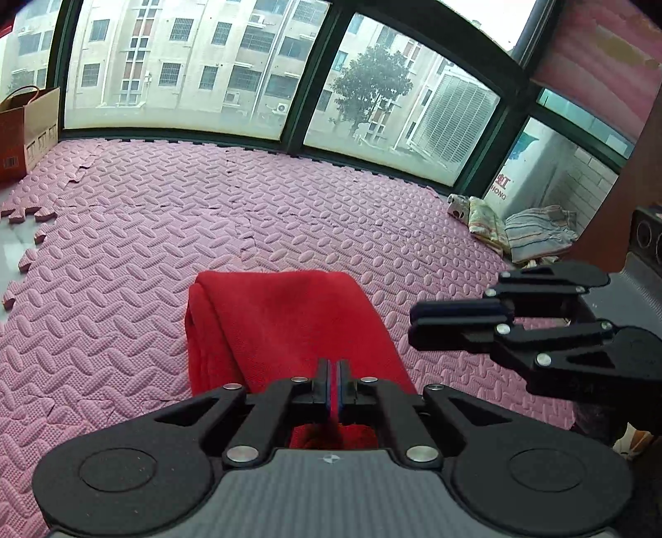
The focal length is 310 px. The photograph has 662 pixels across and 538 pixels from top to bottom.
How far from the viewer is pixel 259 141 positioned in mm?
657

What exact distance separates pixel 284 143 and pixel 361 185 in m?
0.21

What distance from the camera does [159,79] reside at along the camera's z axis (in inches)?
18.62

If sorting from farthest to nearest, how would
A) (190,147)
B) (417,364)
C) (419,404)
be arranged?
(190,147), (417,364), (419,404)

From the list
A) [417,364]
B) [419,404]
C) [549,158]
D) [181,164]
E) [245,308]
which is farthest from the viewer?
[549,158]

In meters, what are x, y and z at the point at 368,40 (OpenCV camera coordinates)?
(0.083, -0.598, 0.547)

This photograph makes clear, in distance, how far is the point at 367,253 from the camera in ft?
1.50

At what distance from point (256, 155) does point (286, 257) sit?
0.35 m

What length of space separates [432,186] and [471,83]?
0.37m

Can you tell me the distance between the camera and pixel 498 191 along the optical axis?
1.10 meters

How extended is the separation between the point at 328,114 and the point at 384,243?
16.29 inches

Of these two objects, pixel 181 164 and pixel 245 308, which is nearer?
pixel 245 308

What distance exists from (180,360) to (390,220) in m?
0.47

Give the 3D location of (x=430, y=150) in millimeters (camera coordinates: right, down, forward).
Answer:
(303, -439, 848)

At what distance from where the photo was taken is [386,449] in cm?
6.3

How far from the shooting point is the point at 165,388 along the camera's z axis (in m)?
0.21

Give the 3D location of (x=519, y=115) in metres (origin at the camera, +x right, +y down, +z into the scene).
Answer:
(0.610, -0.579, 0.749)

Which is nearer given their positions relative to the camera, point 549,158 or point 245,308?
point 245,308

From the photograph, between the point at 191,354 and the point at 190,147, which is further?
the point at 190,147

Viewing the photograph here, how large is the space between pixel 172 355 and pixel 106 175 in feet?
1.23

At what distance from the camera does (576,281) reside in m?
0.16

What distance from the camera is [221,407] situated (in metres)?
0.08

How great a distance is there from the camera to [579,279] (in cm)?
15.8
